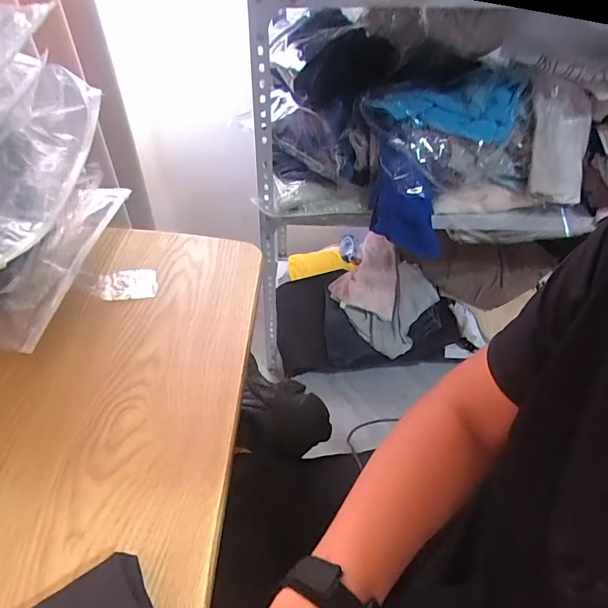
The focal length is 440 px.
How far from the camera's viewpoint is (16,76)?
0.483m

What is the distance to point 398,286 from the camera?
4.178 ft

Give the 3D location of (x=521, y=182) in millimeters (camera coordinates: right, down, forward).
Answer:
(446, -251, 910)

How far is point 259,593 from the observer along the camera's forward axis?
0.593 metres

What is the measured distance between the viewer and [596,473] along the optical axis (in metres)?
0.253

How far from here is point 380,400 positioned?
1.322 metres

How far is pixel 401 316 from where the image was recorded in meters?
1.260

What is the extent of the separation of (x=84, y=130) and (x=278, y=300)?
29.34 inches

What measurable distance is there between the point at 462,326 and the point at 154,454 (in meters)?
1.023

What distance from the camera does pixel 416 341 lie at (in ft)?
4.112

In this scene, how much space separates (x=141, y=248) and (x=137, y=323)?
0.466 feet

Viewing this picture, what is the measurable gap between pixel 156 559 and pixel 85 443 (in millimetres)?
128

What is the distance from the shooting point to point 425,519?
1.111 ft

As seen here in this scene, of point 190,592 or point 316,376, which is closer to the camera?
point 190,592

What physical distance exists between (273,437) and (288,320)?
2.130ft

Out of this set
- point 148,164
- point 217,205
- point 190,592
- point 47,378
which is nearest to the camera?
point 190,592

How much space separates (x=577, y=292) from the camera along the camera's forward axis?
0.287 meters

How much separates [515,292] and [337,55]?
0.763m

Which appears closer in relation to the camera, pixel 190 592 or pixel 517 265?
pixel 190 592

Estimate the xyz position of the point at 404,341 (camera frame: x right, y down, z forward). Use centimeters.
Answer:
(28.3, 10.7, 125.2)

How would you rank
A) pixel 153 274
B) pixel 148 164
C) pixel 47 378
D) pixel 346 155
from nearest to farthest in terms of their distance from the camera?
pixel 47 378 < pixel 153 274 < pixel 346 155 < pixel 148 164

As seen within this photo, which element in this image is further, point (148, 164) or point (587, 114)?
point (148, 164)

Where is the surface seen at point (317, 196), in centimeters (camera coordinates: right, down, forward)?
(2.8, -22.4, 91.8)
